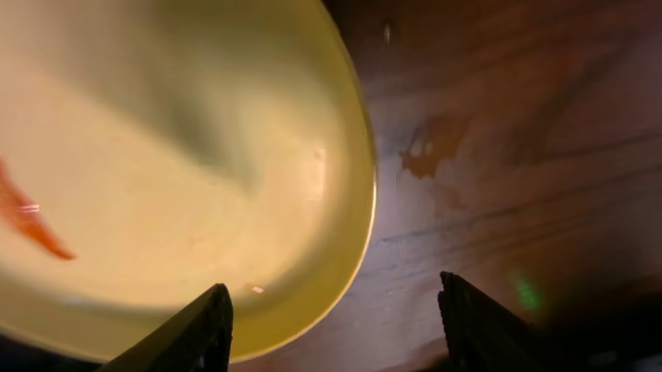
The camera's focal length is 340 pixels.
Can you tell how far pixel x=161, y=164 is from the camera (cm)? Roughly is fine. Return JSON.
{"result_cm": 13}
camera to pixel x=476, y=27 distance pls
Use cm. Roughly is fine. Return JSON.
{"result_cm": 12}
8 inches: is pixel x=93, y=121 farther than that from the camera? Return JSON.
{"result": false}
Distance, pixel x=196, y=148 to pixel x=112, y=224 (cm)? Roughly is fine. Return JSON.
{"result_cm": 5}
